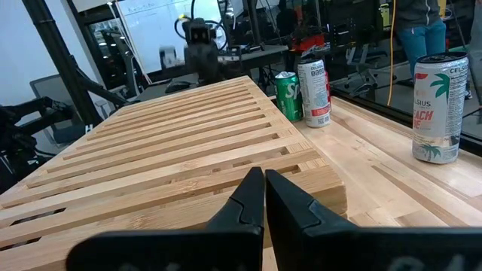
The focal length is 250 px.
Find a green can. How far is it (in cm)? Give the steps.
Position in the image: (287, 87)
Edge pixels: (276, 98), (301, 94)
Span in pixels = sqrt((301 - 276)**2 + (98 - 94)**2) = 25 px
Real span ~ 6.3 cm
Depth = focal length * real span / span in pixels = 250 * 6.3 / 25 = 63.0 cm
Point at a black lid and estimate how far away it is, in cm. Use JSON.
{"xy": [442, 57], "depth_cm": 32.7}
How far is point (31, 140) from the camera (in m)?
0.732
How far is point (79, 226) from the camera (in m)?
0.133
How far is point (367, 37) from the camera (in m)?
2.339
